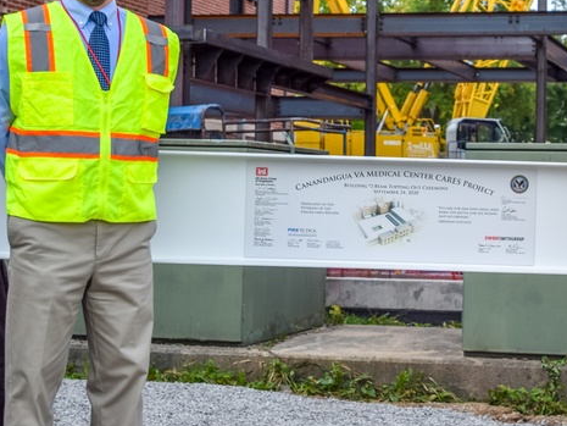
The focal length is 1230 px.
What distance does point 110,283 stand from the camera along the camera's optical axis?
14.9 feet

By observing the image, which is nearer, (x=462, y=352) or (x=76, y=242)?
(x=76, y=242)

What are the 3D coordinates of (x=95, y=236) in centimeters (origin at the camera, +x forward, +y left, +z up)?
(451, 67, -8)

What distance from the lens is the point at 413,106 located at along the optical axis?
103ft

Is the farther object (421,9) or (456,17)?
(421,9)

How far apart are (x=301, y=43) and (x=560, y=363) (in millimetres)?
9664

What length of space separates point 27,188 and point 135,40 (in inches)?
26.3

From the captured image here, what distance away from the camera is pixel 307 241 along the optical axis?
5853 mm

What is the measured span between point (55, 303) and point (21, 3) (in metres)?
16.8

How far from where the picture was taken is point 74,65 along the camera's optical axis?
4.45m

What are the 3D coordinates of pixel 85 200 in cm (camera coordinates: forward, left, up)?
(442, 69, 4)

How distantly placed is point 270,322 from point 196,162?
3.23 m

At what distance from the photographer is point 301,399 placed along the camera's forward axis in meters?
7.68

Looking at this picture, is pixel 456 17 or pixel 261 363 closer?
pixel 261 363

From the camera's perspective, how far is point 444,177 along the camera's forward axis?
19.2 ft

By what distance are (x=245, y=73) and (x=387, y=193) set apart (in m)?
8.72

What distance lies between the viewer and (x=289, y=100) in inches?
915

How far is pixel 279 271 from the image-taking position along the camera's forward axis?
30.2 ft

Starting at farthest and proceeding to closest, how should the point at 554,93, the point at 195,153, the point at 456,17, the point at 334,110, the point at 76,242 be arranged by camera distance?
the point at 554,93 → the point at 334,110 → the point at 456,17 → the point at 195,153 → the point at 76,242

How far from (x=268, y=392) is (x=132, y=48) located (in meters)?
3.75

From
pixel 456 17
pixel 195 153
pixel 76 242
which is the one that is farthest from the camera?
pixel 456 17

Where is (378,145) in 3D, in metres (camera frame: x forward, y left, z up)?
(29.22, -2.26, 1.59)

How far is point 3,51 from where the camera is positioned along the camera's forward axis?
4410 millimetres
